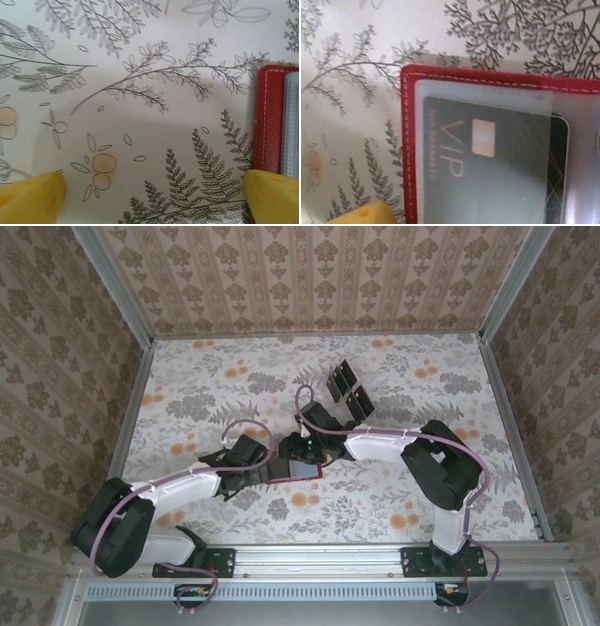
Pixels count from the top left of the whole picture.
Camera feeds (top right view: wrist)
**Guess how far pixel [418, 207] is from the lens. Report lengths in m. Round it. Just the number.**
0.16

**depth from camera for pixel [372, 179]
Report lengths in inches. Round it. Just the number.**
7

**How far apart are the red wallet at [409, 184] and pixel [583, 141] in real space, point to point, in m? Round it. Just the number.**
0.08

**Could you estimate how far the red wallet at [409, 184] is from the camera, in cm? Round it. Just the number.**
16

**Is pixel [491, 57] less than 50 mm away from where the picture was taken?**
No.

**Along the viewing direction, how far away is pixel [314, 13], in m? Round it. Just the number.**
0.20

